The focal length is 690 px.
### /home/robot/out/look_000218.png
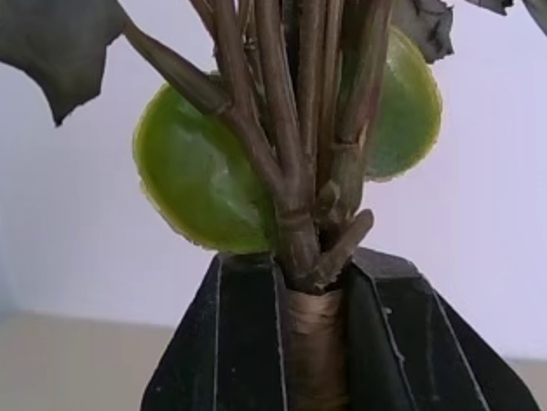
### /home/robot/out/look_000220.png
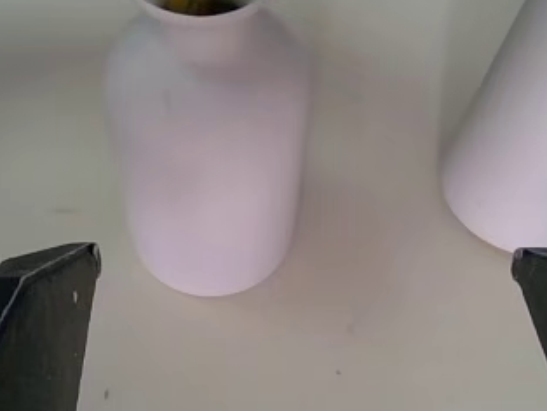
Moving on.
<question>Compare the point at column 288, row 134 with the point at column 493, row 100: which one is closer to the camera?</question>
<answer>The point at column 288, row 134</answer>
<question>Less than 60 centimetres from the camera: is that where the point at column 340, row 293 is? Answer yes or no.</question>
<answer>Yes</answer>
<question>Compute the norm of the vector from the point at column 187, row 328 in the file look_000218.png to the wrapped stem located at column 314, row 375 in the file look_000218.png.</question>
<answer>2.2 centimetres</answer>
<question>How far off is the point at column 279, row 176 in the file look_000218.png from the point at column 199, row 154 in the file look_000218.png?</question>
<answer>1.1 centimetres</answer>
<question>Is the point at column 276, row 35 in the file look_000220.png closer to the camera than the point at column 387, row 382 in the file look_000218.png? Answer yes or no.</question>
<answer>No</answer>
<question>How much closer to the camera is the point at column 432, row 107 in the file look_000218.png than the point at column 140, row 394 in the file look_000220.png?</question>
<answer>16.8 centimetres</answer>
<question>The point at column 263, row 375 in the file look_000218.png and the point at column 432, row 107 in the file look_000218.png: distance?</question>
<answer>5.3 centimetres</answer>
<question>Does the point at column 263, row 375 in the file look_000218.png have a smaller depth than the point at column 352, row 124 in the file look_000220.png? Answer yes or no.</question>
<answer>Yes</answer>
